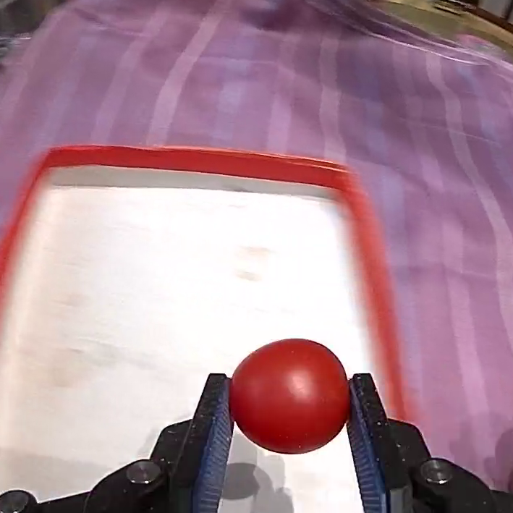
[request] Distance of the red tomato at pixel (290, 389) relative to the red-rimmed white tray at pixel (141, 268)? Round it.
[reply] 6 in
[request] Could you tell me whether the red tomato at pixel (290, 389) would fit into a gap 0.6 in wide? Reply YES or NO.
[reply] NO
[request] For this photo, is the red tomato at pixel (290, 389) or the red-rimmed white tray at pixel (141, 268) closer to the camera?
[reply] The red tomato
